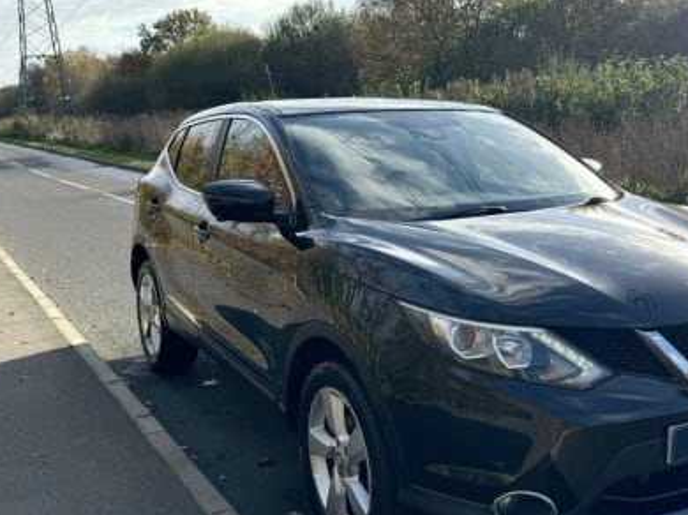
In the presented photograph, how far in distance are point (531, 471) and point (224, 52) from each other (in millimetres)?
58835

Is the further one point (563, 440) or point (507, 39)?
point (507, 39)

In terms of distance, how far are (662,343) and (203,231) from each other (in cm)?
284

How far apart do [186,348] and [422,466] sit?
336 centimetres

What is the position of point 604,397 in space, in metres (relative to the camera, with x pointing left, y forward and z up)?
(-0.79, 2.57, -0.43)

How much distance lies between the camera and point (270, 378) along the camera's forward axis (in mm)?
3962

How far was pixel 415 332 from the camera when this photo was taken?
2.86m

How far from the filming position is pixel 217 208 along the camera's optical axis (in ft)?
13.1

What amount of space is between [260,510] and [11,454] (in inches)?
64.9

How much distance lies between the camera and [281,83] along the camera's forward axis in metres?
52.5

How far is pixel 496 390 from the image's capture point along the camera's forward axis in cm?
265

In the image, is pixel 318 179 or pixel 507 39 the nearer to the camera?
pixel 318 179

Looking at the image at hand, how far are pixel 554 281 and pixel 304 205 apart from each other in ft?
4.30

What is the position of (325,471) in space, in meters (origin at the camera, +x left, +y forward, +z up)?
(0.07, 3.49, -0.86)

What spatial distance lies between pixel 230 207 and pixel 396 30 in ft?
144

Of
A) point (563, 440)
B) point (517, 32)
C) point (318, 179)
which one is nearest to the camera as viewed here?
point (563, 440)

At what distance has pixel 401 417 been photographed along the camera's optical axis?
9.57 ft

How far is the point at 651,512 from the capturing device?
8.75 ft

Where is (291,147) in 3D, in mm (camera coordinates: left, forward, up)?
(237, 4054, 512)

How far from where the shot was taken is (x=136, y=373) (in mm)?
6188

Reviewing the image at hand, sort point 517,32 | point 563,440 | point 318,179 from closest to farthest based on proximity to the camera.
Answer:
point 563,440, point 318,179, point 517,32

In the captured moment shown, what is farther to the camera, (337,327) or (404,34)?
(404,34)

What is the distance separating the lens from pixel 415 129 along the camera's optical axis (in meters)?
4.36
